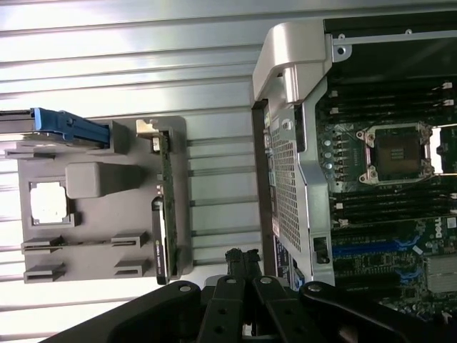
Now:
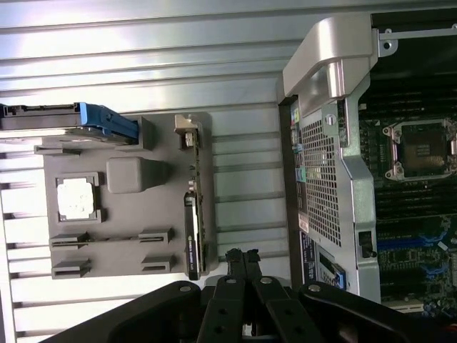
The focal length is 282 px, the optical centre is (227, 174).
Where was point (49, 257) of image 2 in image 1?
[23, 261]
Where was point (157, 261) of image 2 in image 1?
[130, 265]
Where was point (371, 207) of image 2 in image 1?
[326, 213]
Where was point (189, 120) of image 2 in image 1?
[150, 125]
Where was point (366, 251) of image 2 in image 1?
[321, 258]
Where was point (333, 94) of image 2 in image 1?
[289, 99]
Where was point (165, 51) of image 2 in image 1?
[139, 55]
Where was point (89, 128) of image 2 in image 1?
[47, 134]
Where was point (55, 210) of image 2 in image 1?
[28, 214]
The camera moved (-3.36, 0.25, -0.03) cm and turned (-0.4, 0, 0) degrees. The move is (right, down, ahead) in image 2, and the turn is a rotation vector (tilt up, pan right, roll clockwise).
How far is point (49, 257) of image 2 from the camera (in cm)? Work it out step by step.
In image 1: (23, 261)
Lens distortion: small
Corrected for the turn = (23, 261) rotated by (0.4, 0, 0) degrees = (23, 259)
Shift in x = 23 - 49 = -26 px
Pixels from centre = 23 - 227 = -204 px
Depth = (focal length × move right - pixels from centre × move ahead) / shift = (282 × (-3.36) - (-204) × (-0.03)) / (-26) = (-947.52 - 6.12) / (-26) = -953.64 / (-26) = 36.7 cm
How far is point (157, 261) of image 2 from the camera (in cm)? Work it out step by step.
In image 1: (130, 265)
Lens distortion: small
Corrected for the turn = (130, 265) rotated by (0.4, 0, 0) degrees = (130, 263)
Shift in x = 130 - 157 = -27 px
Pixels from centre = 130 - 227 = -97 px
Depth = (focal length × move right - pixels from centre × move ahead) / shift = (282 × (-3.36) - (-97) × (-0.03)) / (-27) = (-947.52 - 2.91) / (-27) = -950.43 / (-27) = 35.2 cm
